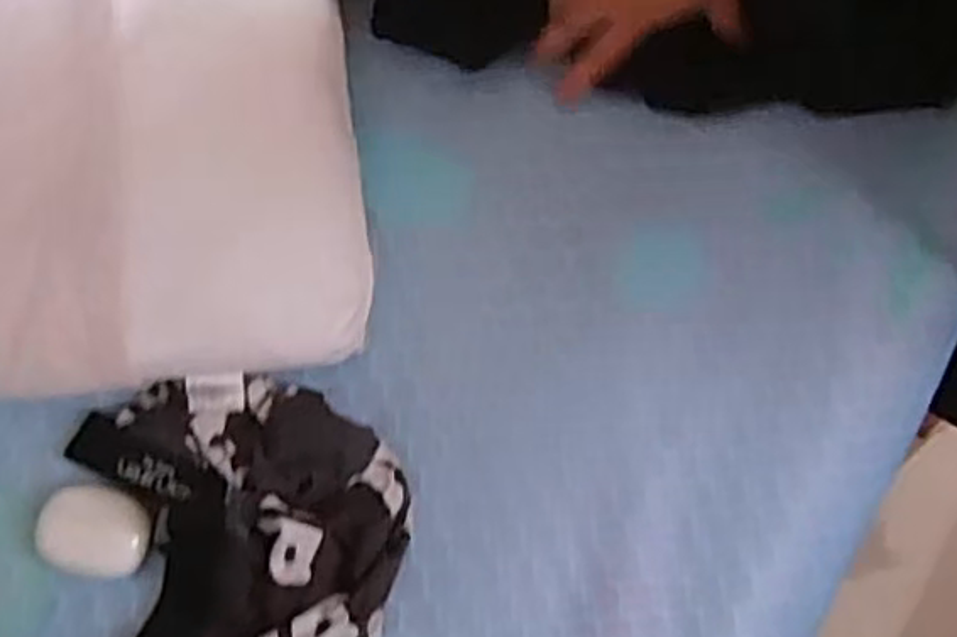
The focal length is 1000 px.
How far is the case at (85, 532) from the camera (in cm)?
55.3
